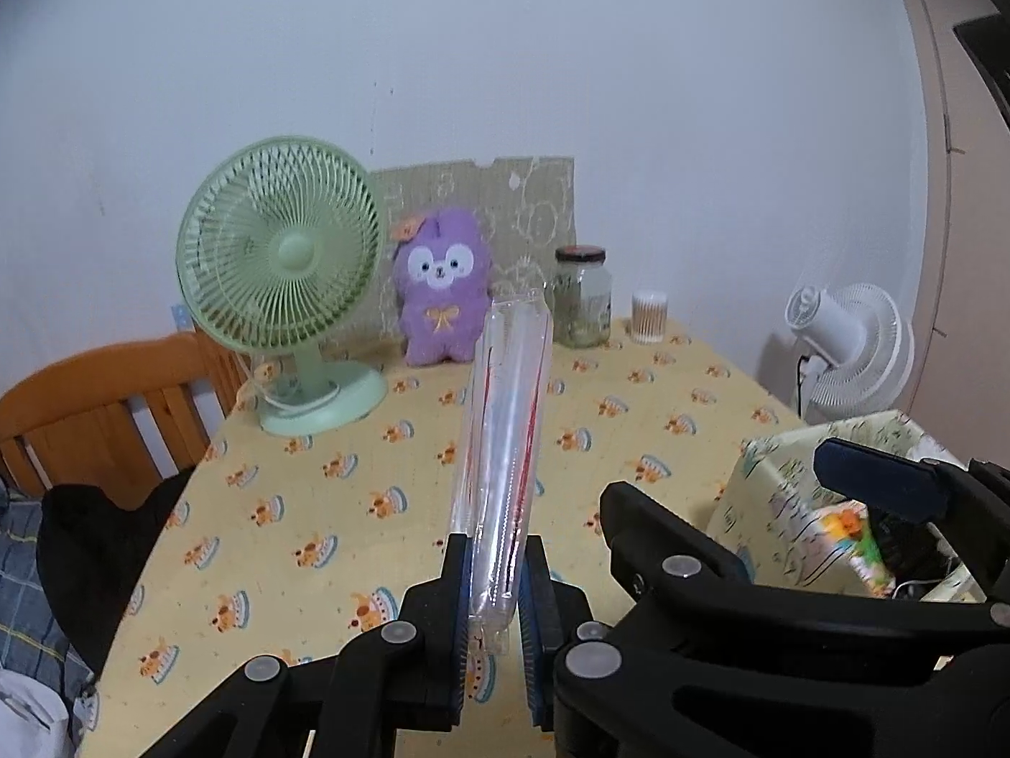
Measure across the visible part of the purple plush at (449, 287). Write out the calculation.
Real span ≈ 12.7 cm
Opposite edges: (396, 287), (487, 287)
Apparent span = 487 − 396 = 91 px
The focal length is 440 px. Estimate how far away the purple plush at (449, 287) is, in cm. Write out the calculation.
Distance = focal length × real span / apparent span = 440 × 12.7 / 91 = 61.4 cm
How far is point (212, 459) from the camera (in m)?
0.452
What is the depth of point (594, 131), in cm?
56.0
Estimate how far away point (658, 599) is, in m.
0.064
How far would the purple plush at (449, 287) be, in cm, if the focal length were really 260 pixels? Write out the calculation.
Distance = focal length × real span / apparent span = 260 × 12.7 / 91 = 36.3 cm
